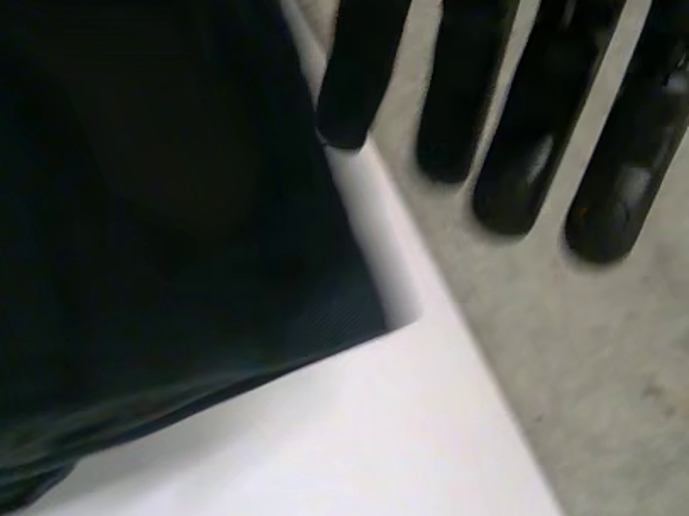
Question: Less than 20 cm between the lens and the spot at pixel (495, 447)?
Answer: nope

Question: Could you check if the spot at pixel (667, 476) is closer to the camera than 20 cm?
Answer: nope

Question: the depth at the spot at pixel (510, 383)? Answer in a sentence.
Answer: The spot at pixel (510, 383) lies at roughly 53.0 cm from the camera.

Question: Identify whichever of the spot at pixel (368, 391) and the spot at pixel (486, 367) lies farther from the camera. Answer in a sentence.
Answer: Of the two, the spot at pixel (368, 391) and the spot at pixel (486, 367), the farther is the spot at pixel (486, 367).

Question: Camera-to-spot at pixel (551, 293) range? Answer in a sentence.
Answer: The estimated depth of the spot at pixel (551, 293) from the camera is 51.0 cm.

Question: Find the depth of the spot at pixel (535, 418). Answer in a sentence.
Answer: The spot at pixel (535, 418) appears at a camera distance of 52.4 cm.

